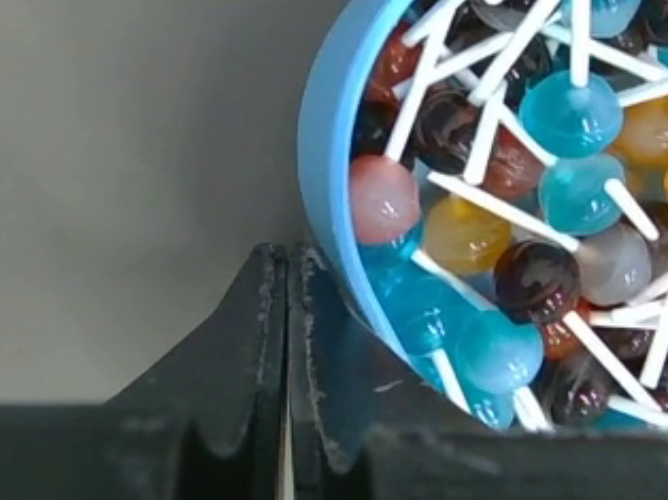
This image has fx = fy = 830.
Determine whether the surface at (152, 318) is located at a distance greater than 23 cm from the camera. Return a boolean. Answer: False
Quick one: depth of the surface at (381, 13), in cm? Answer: 11.1 cm
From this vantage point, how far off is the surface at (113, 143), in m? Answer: 0.144 m
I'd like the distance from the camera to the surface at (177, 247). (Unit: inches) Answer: 5.9 in
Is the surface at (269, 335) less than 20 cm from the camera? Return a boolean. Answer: True
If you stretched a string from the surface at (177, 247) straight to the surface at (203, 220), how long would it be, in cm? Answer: 0.7 cm
